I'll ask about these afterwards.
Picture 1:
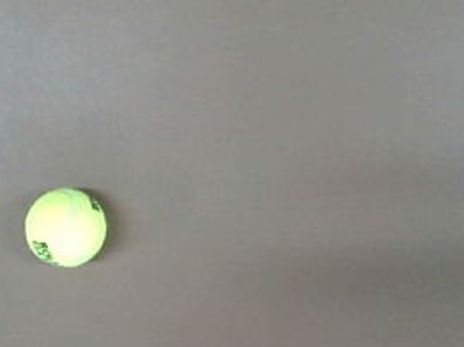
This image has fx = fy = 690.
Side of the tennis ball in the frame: left.
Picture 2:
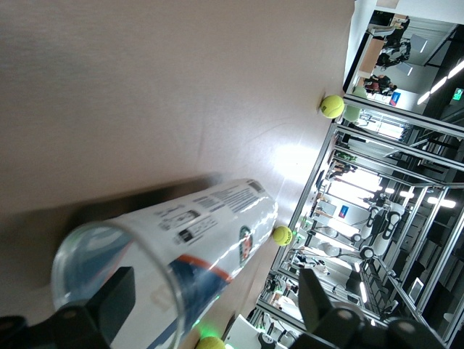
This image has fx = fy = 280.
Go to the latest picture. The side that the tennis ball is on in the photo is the right.
